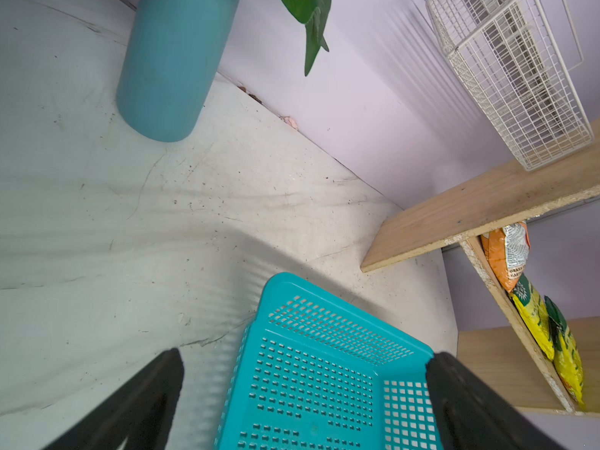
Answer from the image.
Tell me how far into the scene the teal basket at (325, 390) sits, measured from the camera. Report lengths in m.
Approximately 0.398 m
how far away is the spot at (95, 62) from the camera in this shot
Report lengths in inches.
Approximately 13.9 in
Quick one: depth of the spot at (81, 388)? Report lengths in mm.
Approximately 244 mm
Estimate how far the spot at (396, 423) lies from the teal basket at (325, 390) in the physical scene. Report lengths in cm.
Approximately 14.2 cm
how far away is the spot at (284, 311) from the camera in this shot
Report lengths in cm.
Approximately 34.0 cm
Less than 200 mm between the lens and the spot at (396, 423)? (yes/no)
No
